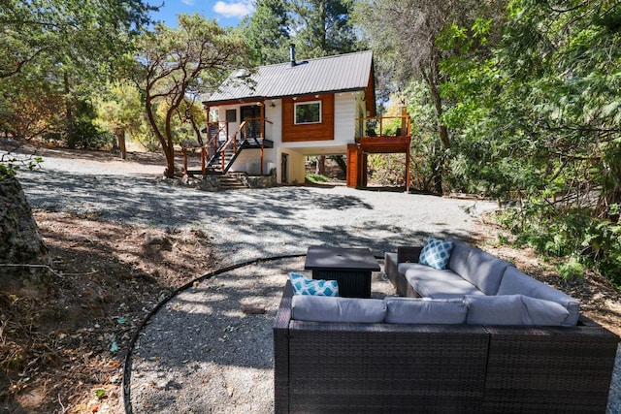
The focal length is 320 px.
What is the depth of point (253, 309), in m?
3.949
